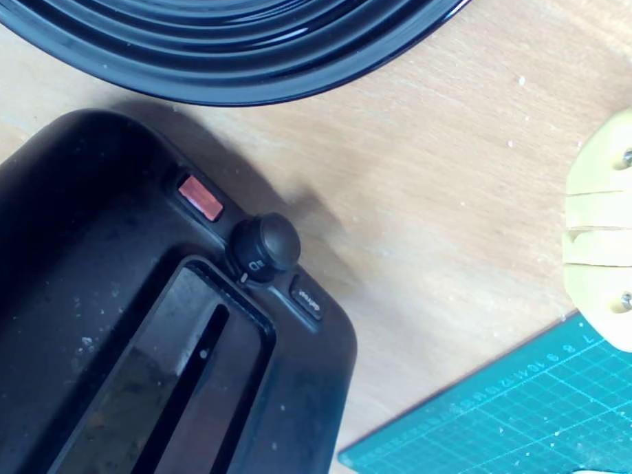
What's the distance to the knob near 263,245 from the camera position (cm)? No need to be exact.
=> Approximately 28 cm
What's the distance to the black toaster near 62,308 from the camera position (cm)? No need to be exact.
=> Approximately 21 cm
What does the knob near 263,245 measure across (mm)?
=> Approximately 38 mm
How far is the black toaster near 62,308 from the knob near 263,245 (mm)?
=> Approximately 107 mm
